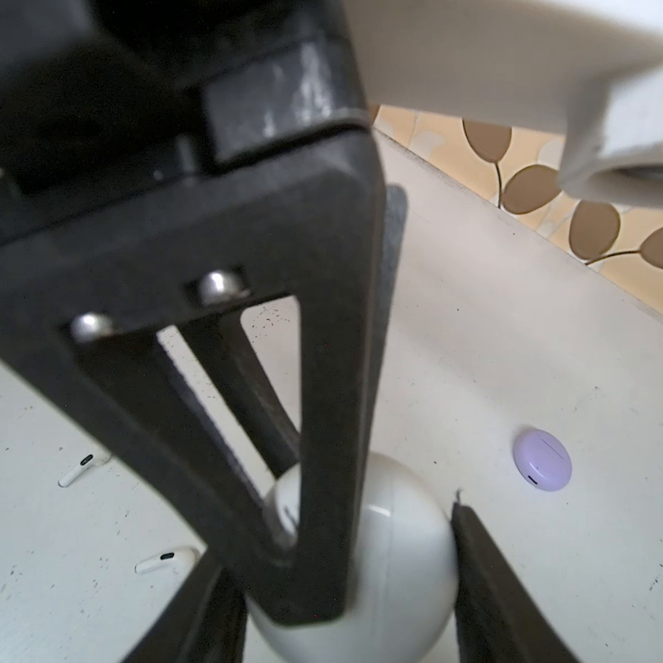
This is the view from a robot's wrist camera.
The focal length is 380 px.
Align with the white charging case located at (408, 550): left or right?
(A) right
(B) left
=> (A) right
